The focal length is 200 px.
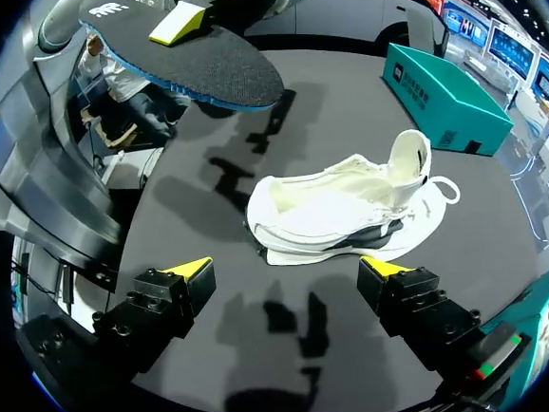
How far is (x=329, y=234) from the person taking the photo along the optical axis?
0.614 feet

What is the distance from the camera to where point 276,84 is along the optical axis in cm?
12.2

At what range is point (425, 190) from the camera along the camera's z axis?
21.9cm

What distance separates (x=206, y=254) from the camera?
0.279m

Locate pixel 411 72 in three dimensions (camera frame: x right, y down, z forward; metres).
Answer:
(0.351, -0.338, 0.342)

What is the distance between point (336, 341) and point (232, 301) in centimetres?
14.5

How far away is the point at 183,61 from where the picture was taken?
0.301ft

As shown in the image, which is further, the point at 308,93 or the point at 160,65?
the point at 308,93

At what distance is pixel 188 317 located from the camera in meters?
0.078

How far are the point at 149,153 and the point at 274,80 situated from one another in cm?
82.7

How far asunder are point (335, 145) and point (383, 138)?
116 mm

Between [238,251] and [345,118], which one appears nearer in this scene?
[238,251]

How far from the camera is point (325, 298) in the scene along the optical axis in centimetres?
23.5

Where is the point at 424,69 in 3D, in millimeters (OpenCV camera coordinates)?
(346, -310, 288)

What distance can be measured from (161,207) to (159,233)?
5.1 cm

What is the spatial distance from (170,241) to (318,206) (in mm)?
238

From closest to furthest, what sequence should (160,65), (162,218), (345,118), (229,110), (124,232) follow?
(160,65), (162,218), (345,118), (229,110), (124,232)

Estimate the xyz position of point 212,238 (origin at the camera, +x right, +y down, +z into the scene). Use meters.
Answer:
(-0.094, 0.050, 0.291)

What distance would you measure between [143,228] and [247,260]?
205 millimetres

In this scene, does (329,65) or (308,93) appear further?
(329,65)

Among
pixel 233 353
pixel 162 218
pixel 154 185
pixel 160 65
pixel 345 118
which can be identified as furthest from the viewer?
pixel 345 118

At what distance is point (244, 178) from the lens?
342 mm

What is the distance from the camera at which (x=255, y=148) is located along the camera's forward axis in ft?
1.237
